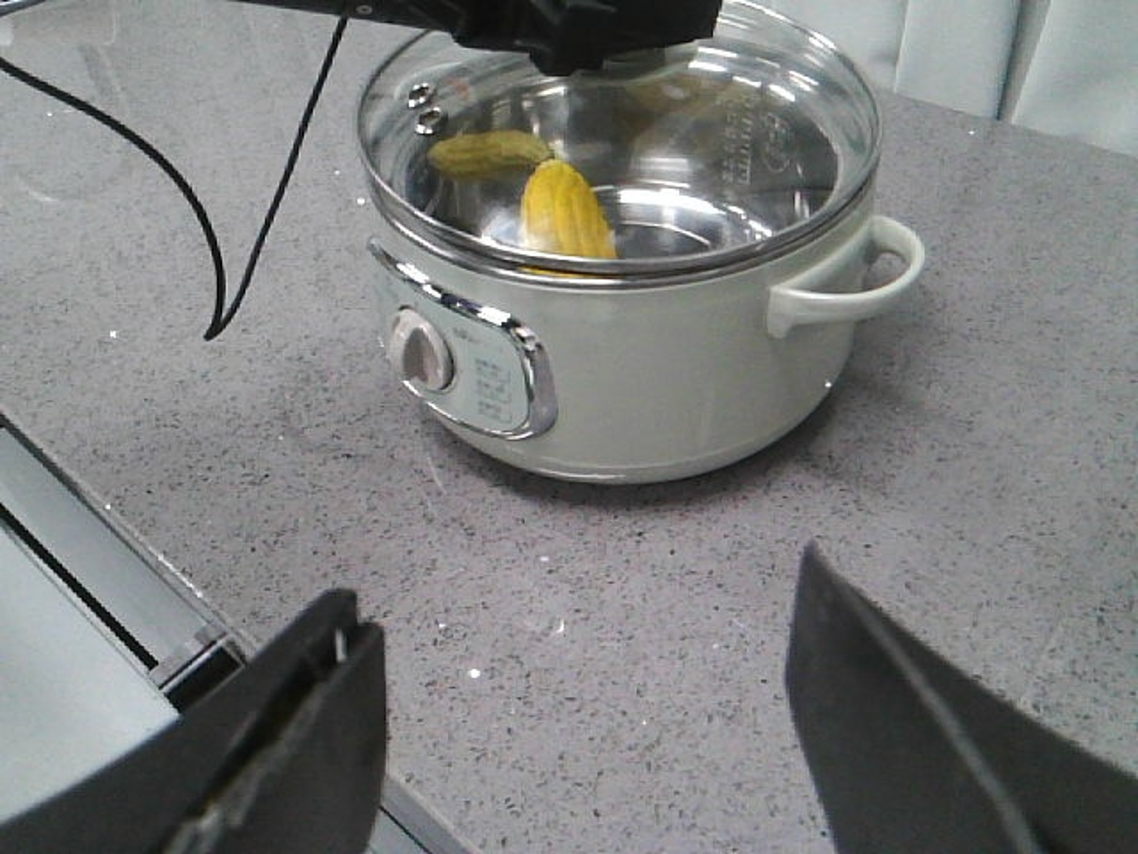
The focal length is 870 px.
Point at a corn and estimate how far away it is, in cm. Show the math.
Position in the image: (468, 155)
Opposite edges: (487, 133), (492, 177)
Size in pixels = √((492 - 487)² + (177 - 133)²) = 44 px
Actual size ≈ 2.4 cm
Depth = focal length · actual size / size in pixels = 870 · 2.4 / 44 = 47.5 cm
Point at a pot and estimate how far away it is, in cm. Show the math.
Position in the image: (662, 360)
Opposite edges: (377, 276), (888, 219)
Size in pixels = √((888 - 377)² + (276 - 219)²) = 514 px
Actual size ≈ 22.5 cm
Depth = focal length · actual size / size in pixels = 870 · 22.5 / 514 = 38.1 cm
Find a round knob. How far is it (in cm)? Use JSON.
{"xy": [420, 360], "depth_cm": 38.5}
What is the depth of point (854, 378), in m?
0.484
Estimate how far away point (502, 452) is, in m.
0.410
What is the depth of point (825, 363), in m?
0.407
